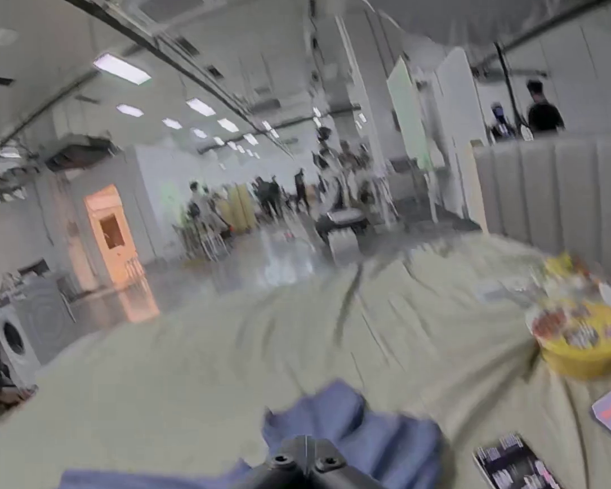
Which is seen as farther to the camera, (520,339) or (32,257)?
(32,257)

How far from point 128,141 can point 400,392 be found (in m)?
8.358

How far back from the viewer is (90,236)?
6.793 metres

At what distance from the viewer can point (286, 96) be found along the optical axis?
749.5 cm

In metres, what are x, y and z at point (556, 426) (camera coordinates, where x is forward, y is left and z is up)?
(0.278, -0.326, -0.215)

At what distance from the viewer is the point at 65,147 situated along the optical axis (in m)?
5.442

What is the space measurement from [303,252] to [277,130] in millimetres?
4274

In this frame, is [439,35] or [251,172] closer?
[439,35]

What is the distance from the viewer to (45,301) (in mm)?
2213

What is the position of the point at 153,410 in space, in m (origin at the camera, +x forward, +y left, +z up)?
(0.551, 0.321, -0.333)

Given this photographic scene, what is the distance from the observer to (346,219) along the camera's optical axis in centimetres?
409.8

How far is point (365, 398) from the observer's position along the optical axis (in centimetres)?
45.9

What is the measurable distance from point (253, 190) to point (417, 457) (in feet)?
24.135

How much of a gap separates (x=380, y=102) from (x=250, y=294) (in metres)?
5.661

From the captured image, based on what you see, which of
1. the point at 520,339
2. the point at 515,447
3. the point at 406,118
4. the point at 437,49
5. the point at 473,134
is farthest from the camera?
the point at 437,49

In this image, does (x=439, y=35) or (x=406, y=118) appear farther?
(x=406, y=118)

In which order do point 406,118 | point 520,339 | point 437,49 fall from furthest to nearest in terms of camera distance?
point 437,49
point 406,118
point 520,339

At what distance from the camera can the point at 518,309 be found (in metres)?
0.571

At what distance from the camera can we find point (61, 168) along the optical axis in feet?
19.593

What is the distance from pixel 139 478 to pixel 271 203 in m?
7.069

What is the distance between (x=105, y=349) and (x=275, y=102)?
24.871ft

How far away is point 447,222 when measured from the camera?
3.759 meters

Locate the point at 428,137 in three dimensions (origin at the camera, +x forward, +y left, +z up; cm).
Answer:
(371.5, -150.3, 137.5)
